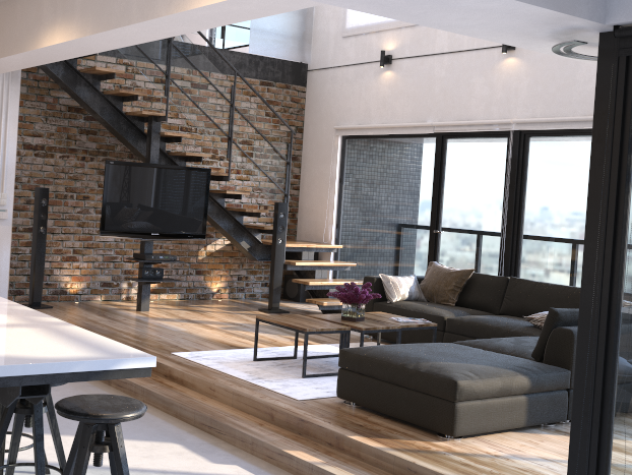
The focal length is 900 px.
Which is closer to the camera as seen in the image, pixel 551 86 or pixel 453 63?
pixel 551 86

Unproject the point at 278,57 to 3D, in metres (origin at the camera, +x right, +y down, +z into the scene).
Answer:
(-0.45, -2.19, 10.91)

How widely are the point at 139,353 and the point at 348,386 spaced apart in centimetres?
274

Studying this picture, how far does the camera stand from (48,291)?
30.7 ft

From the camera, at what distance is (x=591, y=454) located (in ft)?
12.7

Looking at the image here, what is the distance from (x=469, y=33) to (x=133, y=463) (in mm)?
2794

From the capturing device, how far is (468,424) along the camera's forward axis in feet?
16.5

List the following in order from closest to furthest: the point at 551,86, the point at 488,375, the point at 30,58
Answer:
the point at 488,375
the point at 30,58
the point at 551,86

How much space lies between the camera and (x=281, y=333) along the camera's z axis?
8431 mm

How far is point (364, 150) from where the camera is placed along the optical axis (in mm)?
10498

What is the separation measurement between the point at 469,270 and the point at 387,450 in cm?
394

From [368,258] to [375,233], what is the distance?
311 millimetres

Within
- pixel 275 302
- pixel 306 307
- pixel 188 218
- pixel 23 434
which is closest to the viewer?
pixel 23 434

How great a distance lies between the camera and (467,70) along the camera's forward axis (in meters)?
9.20

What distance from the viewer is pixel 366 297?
6.90 metres

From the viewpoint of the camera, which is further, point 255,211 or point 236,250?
point 236,250

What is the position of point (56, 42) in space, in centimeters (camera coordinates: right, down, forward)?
(-179, -135, 610)

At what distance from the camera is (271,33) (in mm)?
10811

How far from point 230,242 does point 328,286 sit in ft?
4.80

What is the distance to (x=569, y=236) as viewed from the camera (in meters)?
8.32

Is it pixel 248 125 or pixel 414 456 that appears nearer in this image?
pixel 414 456

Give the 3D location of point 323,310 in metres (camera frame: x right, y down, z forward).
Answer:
(0.08, 0.82, 10.11)

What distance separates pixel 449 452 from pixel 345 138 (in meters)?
6.40
